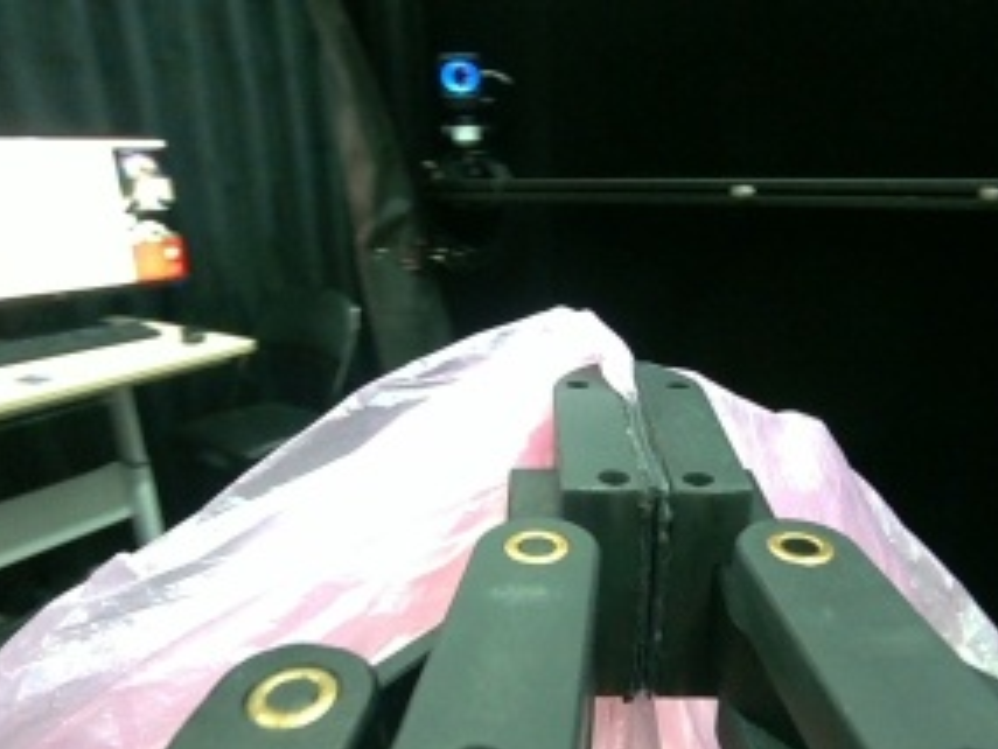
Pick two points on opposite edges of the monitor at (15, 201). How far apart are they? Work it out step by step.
Physical span ≈ 35.6 cm
Opposite edges: (15, 138), (15, 299)
Span in pixels = 299 - 138 = 161 px
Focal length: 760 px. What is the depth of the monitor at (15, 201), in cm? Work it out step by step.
Distance = focal length × physical span / span in pixels = 760 × 35.6 / 161 = 168.0 cm
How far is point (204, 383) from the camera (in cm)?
230.0
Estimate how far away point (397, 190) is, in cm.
148.7
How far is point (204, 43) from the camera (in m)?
2.144
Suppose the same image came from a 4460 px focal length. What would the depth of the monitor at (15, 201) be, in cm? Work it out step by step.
Distance = focal length × physical span / span in pixels = 4460 × 35.6 / 161 = 986.2 cm
